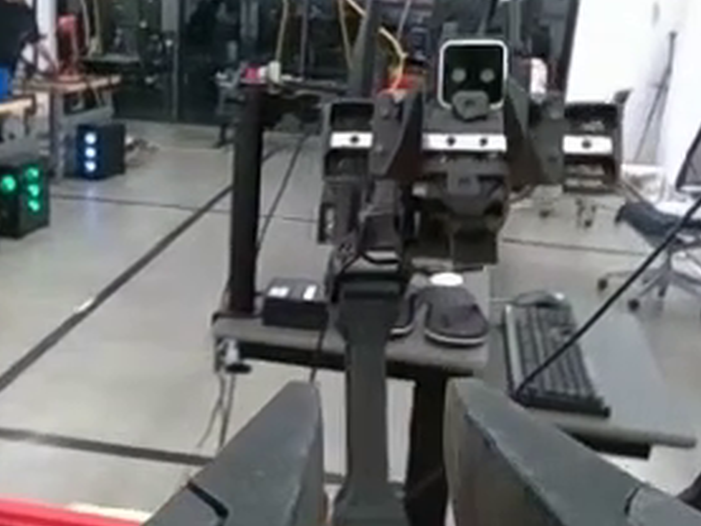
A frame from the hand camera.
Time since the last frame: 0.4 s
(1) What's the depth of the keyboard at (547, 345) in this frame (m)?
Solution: 1.63 metres
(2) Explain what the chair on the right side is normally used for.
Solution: It is normally used for sitting on.
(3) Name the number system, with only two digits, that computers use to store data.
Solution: Binary
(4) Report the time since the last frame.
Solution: The time since the last frame is 0.4 s.
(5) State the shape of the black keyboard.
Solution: A long rectangle
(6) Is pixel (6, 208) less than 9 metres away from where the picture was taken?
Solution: yes
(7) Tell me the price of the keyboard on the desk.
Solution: Can't tell from the photo
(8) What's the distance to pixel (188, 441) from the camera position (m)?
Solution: 3.00 metres
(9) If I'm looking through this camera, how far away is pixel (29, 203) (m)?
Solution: 5.30 metres
